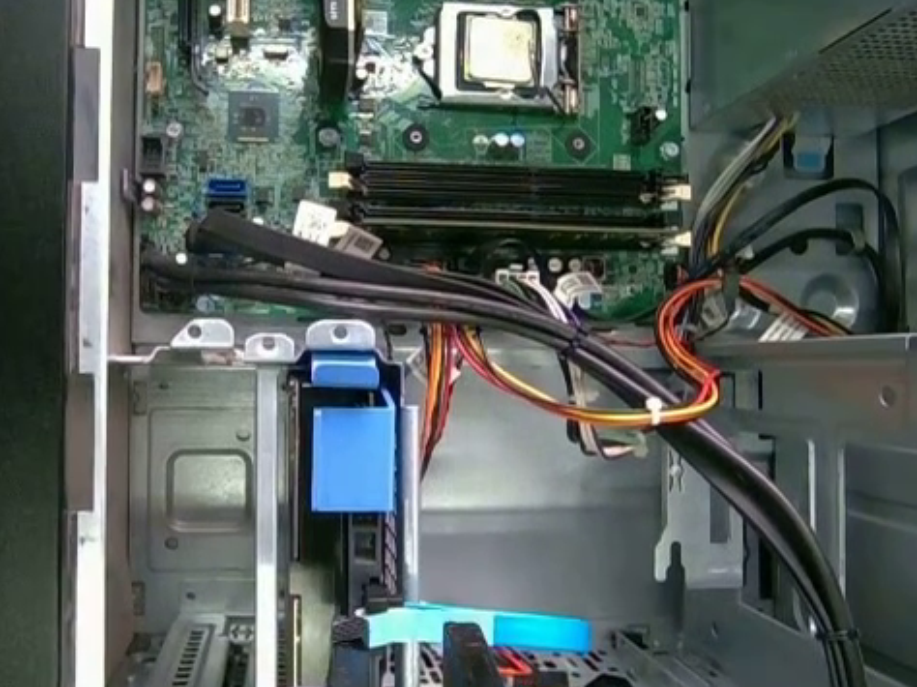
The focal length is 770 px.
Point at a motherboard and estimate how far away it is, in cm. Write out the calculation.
Position in the image: (438, 59)
Edge pixels: (140, 96), (680, 96)
Span in pixels = 680 - 140 = 540 px
Physical span ~ 24.4 cm
Distance = focal length * physical span / span in pixels = 770 * 24.4 / 540 = 34.8 cm
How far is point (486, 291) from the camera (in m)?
0.278
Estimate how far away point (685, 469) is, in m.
0.303
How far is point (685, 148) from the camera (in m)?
0.362
